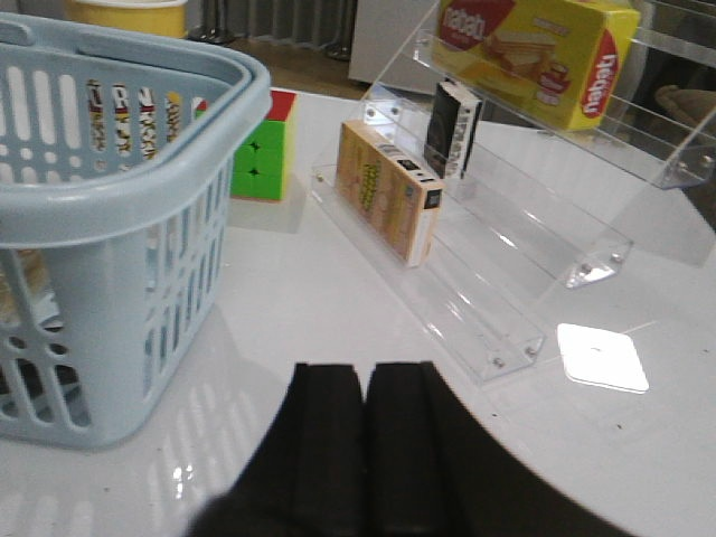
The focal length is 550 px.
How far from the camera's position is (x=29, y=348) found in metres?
0.261

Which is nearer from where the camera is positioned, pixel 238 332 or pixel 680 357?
pixel 238 332

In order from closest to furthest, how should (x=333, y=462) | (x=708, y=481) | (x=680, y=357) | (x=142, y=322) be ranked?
(x=333, y=462)
(x=142, y=322)
(x=708, y=481)
(x=680, y=357)

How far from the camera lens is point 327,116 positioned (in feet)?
2.665

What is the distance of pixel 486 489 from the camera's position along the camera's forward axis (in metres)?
0.071

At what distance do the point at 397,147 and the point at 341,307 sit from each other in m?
0.169

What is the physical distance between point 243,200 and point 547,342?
1.079 ft

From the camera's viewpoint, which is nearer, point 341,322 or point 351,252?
point 341,322

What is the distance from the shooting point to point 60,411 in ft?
0.952

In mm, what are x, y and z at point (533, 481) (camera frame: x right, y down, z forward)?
(24, 30, 74)

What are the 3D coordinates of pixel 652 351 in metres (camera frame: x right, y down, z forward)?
(0.245, 0.079, 0.456)

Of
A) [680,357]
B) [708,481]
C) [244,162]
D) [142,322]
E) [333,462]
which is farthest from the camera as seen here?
[244,162]

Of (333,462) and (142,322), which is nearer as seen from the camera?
(333,462)

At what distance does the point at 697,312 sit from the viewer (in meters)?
0.511

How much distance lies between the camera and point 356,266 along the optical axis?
0.506m

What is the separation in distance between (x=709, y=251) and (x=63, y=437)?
2.112 ft

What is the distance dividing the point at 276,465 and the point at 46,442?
292mm

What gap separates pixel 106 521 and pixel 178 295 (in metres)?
0.124

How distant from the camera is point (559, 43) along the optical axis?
0.422m

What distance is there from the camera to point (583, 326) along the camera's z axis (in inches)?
18.67

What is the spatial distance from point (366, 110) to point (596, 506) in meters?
0.423

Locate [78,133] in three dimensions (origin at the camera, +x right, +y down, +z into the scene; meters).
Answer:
(-0.199, -0.088, 0.402)

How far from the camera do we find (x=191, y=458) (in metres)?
0.324
